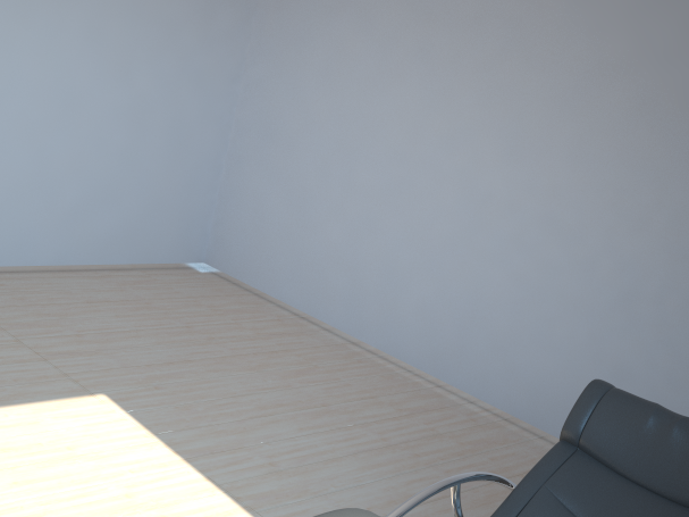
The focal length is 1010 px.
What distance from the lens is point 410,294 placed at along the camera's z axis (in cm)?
661

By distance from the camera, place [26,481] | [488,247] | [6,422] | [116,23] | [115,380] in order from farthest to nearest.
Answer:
[116,23] > [488,247] > [115,380] > [6,422] > [26,481]

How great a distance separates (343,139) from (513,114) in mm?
1348

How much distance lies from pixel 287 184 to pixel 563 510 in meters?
4.18

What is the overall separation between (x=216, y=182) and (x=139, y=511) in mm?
4075

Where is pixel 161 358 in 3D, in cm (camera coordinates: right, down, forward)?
(-105, 57, 576)

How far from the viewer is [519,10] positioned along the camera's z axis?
6.05 metres

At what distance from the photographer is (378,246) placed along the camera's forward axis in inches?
267

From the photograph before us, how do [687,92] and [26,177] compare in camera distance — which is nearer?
[687,92]

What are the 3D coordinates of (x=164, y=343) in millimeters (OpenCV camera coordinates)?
(-1082, 510, 6007)

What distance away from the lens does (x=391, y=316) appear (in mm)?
6716

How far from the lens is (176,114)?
23.8ft

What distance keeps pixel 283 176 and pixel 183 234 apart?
0.95 metres

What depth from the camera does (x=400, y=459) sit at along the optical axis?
5.18m

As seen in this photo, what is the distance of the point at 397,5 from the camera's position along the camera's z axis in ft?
21.8

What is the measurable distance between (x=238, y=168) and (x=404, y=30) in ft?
5.89

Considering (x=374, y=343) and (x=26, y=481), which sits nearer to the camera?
(x=26, y=481)

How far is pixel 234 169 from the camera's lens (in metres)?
7.70

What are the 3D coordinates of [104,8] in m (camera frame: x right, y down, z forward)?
(-1.59, -1.66, 6.54)

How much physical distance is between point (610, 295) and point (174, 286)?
310cm

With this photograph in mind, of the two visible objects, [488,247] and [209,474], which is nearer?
[209,474]

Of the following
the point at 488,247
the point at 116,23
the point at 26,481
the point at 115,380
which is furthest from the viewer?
the point at 116,23

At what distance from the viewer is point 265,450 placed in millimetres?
4883
